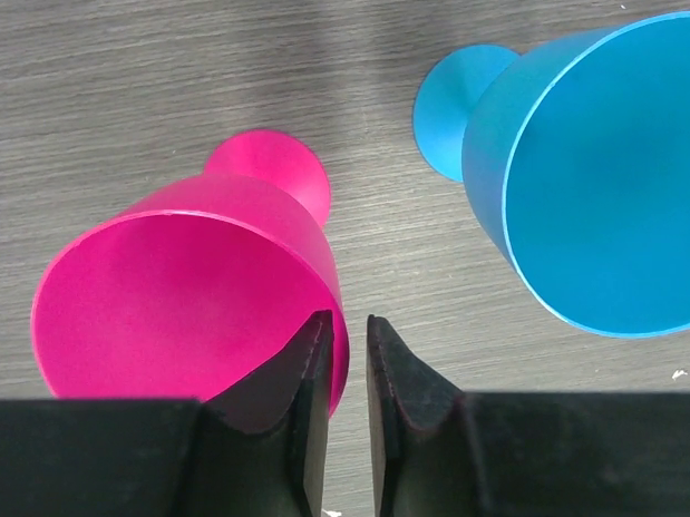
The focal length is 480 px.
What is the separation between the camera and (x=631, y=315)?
0.456 ft

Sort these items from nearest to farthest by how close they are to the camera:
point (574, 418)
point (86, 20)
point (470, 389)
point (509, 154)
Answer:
1. point (574, 418)
2. point (509, 154)
3. point (86, 20)
4. point (470, 389)

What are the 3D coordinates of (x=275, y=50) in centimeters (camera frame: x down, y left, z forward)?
(-10.9, 3.6, 25.2)

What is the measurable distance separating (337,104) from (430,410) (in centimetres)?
21.9

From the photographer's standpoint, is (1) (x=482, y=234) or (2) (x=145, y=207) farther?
(1) (x=482, y=234)

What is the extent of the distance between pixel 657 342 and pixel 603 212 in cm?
20.6

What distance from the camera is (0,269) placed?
29.1cm

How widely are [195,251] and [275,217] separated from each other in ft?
0.239

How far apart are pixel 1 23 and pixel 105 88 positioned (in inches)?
2.15

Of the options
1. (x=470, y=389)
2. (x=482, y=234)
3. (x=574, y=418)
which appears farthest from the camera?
(x=470, y=389)

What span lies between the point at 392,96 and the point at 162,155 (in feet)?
0.433

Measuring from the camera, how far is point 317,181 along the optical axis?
0.273 meters

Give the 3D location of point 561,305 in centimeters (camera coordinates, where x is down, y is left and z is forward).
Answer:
(1.4, -6.2, 13.6)

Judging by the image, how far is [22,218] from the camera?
0.920 ft

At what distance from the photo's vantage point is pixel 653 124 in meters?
0.162

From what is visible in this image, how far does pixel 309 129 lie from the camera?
26.8 centimetres

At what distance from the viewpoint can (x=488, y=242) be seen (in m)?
0.296

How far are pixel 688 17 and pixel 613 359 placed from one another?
0.934ft

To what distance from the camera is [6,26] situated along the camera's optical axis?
0.244 m

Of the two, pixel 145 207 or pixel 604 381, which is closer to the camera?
pixel 145 207

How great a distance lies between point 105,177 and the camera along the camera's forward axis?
0.897 feet

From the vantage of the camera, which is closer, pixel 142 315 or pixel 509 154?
pixel 509 154

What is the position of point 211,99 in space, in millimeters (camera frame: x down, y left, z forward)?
(-85, 72, 260)
